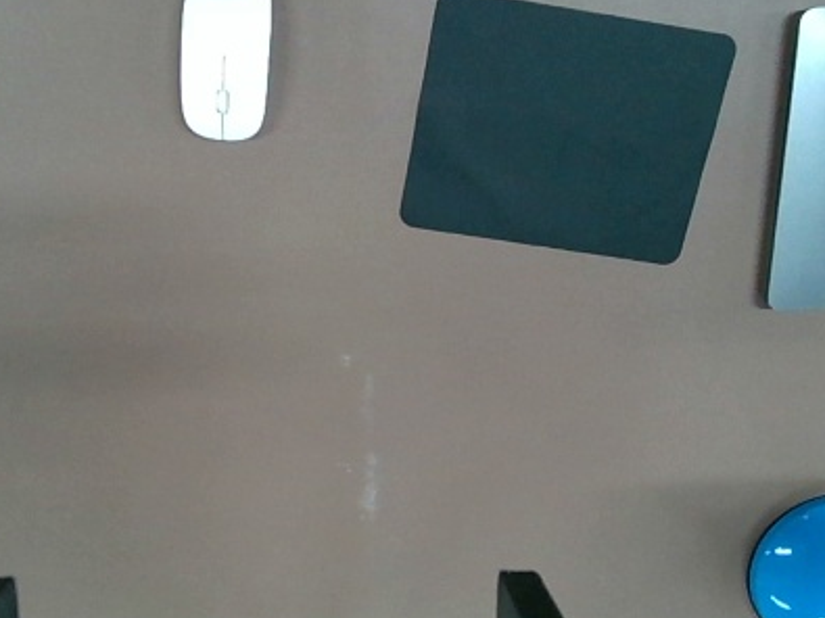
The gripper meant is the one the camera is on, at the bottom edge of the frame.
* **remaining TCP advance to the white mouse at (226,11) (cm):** 38.2
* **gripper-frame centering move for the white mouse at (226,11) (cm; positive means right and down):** -4.7, -20.6
